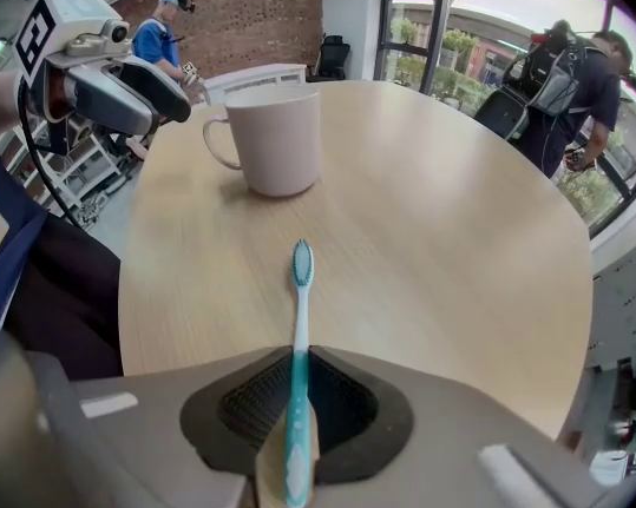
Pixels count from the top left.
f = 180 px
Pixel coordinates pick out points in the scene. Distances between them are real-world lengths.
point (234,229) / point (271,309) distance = 0.082 meters
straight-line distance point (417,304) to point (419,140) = 0.294 meters
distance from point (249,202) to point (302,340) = 0.136 meters
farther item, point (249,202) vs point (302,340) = point (249,202)
